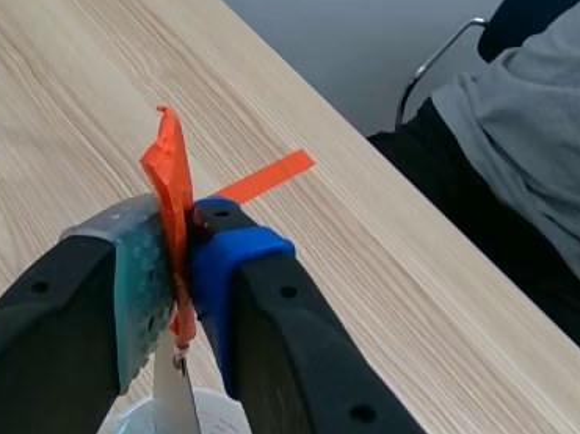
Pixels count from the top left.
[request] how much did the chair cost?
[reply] can't tell from a photo
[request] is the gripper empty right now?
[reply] no, it's pinching something between its fingers.
[request] Of the orange tag at [166, 171] and the surface at [375, 229], which has the smaller depth?
[reply] orange tag at [166, 171]
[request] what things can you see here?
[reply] a gripper holding a crumpled orange thing, a strip of orange tape on a wooden table, a round whitish container, part of a chair and a person in dark trousers.
